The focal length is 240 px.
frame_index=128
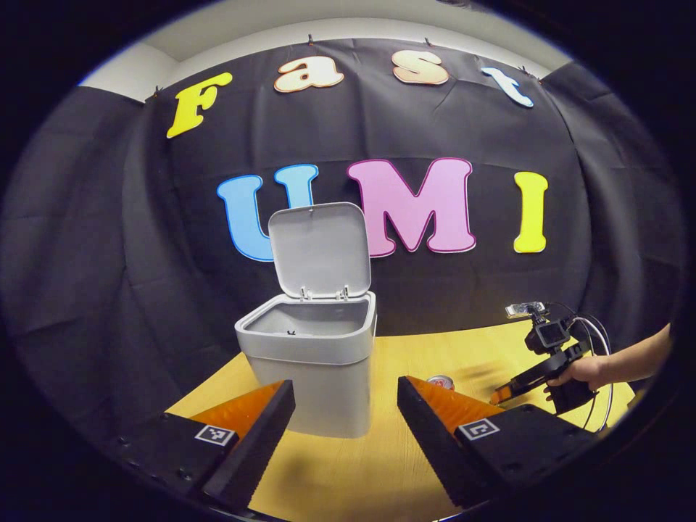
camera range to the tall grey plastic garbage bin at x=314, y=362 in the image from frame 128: 27.3 cm
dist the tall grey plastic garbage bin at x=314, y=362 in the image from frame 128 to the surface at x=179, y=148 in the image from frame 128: 92.6 cm
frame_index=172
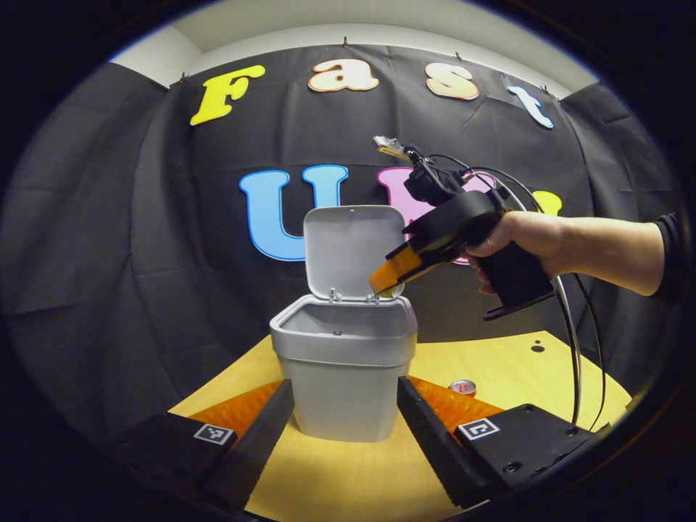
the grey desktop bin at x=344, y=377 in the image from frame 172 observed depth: 27.9 cm
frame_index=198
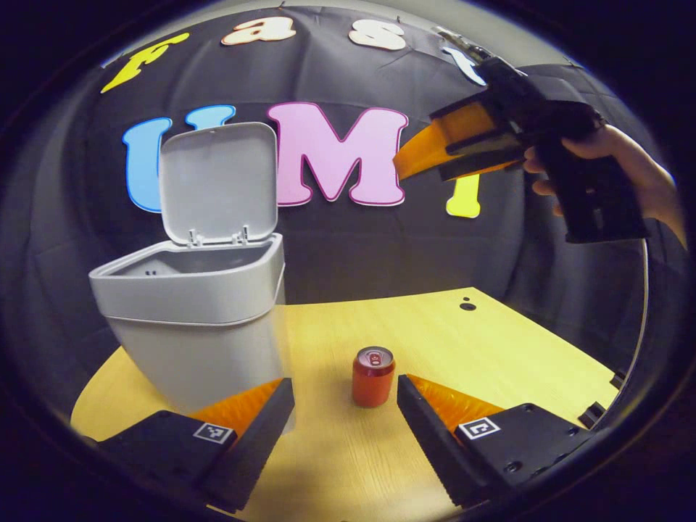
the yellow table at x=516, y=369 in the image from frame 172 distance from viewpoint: 48.7 cm
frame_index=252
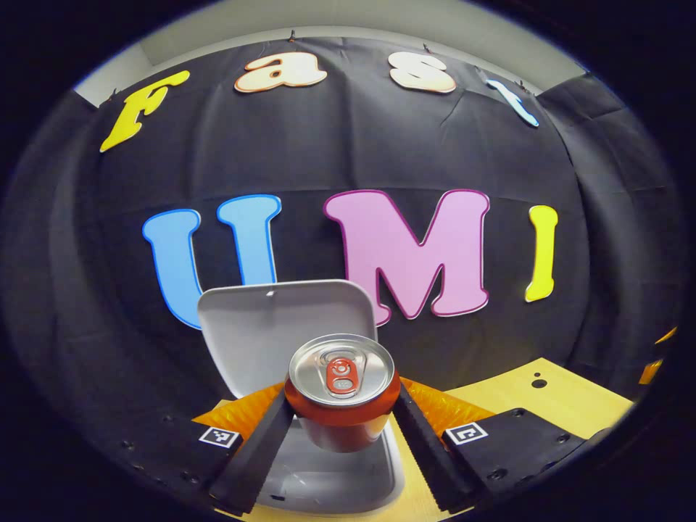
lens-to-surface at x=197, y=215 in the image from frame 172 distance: 68.6 cm
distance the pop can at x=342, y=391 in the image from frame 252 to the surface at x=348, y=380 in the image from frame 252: 0.8 cm
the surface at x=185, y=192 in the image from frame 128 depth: 65.6 cm
